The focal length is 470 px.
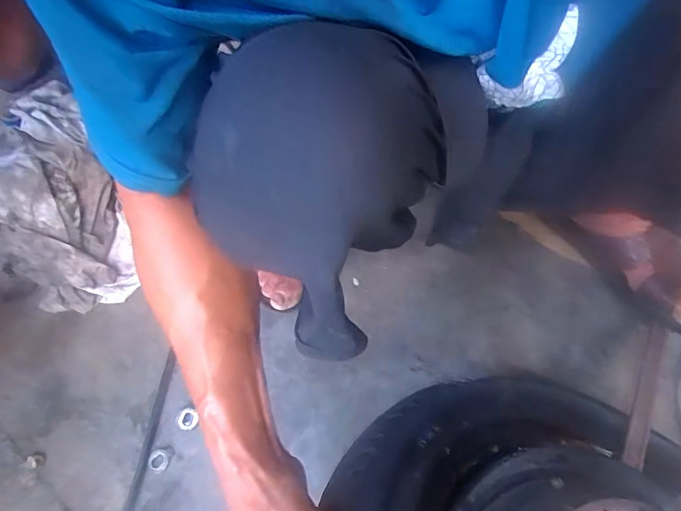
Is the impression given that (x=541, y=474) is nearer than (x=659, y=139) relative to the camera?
No

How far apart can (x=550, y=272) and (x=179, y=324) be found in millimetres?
424

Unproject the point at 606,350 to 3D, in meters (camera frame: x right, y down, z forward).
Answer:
(0.289, 0.103, 0.508)

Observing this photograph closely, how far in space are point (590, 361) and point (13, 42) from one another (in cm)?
70.5

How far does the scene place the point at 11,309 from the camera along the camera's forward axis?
56.3 centimetres

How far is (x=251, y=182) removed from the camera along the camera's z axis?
0.283 m

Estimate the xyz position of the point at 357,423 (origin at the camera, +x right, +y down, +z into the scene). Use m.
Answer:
(0.019, 0.183, 0.513)

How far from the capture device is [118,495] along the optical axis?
481 millimetres

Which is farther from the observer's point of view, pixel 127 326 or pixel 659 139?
pixel 127 326

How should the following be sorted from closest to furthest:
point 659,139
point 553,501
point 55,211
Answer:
point 659,139 → point 553,501 → point 55,211

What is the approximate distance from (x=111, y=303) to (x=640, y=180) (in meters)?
0.559

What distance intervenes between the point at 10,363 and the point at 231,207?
40.5 cm

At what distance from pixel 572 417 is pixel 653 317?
0.542 feet

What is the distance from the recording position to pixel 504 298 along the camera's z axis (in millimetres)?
543

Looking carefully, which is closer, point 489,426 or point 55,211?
point 489,426

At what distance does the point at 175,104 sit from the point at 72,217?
1.304 feet

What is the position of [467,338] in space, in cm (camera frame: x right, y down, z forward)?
(14.3, 9.3, 52.7)

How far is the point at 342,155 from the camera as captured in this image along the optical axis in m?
0.281

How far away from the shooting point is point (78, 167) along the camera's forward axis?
0.603m

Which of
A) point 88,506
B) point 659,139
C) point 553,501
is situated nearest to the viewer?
point 659,139

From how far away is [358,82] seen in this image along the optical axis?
26.4 cm

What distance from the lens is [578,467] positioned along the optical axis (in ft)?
1.177

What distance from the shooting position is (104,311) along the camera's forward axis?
57.7 centimetres
